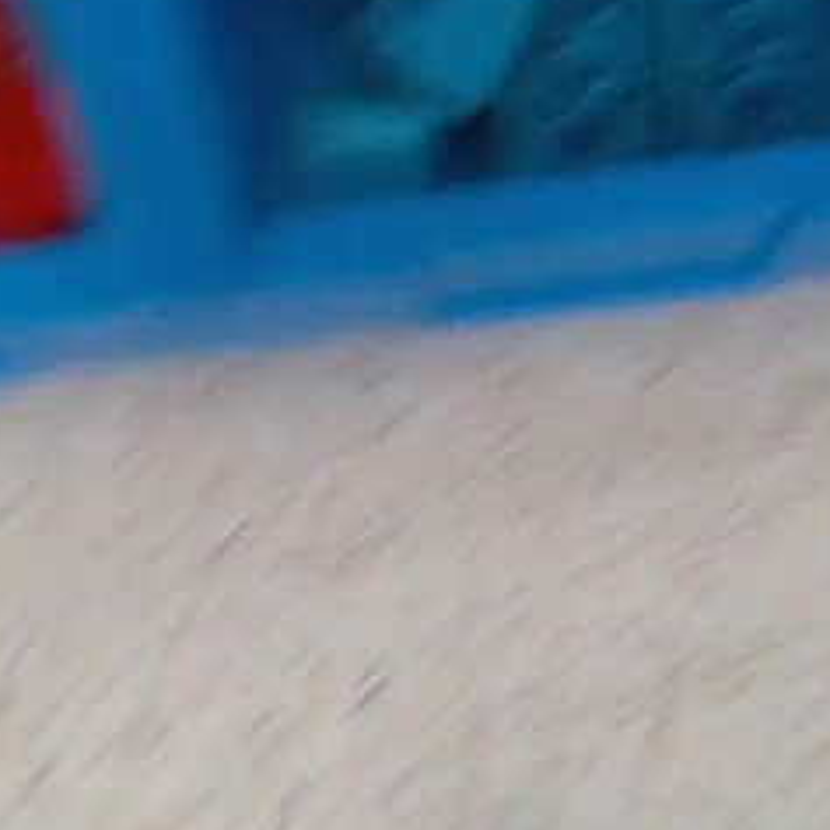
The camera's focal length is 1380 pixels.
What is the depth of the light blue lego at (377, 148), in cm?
28.3
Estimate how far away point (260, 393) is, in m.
0.306
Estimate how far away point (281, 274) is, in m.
0.251
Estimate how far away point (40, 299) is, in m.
0.258
